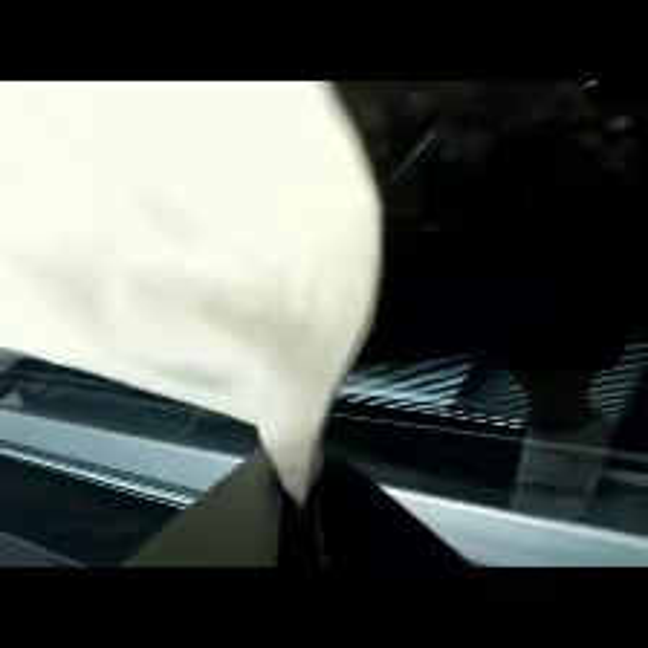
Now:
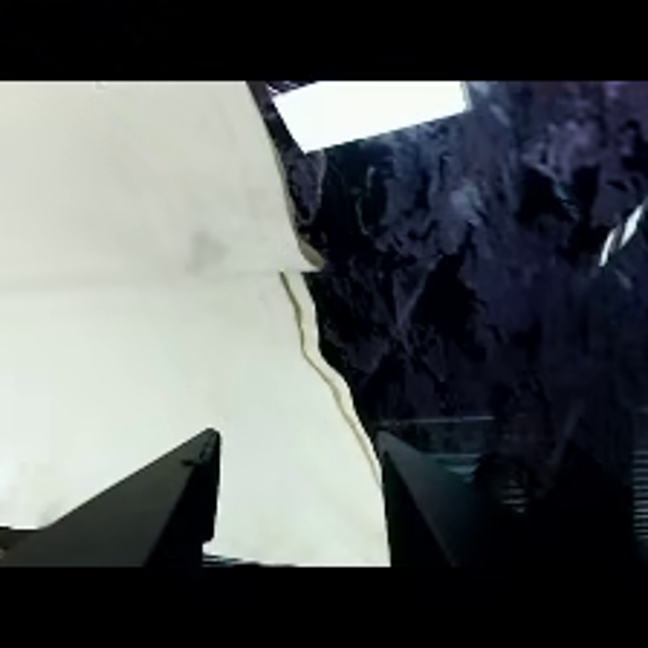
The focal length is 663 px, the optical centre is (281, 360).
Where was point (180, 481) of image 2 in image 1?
on the gripper
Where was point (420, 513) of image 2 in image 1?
on the gripper
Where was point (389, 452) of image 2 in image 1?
on the gripper
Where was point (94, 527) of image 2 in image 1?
on the gripper
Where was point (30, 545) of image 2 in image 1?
on the gripper
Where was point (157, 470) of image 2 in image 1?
on the gripper
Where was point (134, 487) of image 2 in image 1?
on the gripper
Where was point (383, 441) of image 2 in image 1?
on the gripper
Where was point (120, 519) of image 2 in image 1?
on the gripper
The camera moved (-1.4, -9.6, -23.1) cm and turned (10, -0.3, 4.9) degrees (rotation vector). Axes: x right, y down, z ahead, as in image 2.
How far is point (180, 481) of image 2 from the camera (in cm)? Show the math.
Same point in image 1: it moves with the camera, so can't triangulate
Depth ≈ 15.5 cm
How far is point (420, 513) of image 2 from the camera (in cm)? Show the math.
Same point in image 1: it moves with the camera, so can't triangulate
Depth ≈ 15.1 cm
